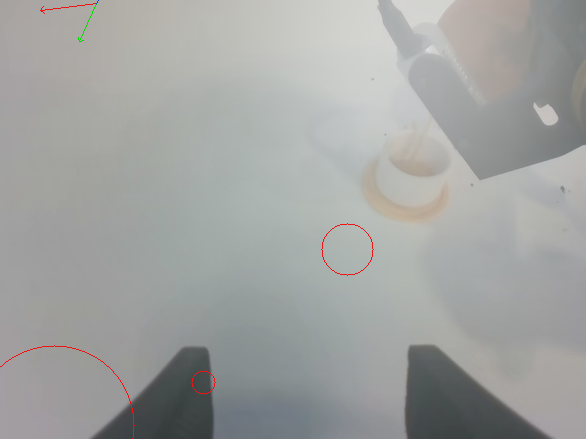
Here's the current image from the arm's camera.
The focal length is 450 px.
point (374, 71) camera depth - 50.1 cm
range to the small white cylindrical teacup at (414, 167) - 39.8 cm
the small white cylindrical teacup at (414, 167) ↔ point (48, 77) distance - 39.5 cm
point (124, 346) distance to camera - 33.2 cm
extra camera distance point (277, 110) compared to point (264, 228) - 8.0 cm
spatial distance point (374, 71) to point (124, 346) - 36.8 cm
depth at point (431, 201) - 40.0 cm
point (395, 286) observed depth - 35.9 cm
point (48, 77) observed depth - 49.2 cm
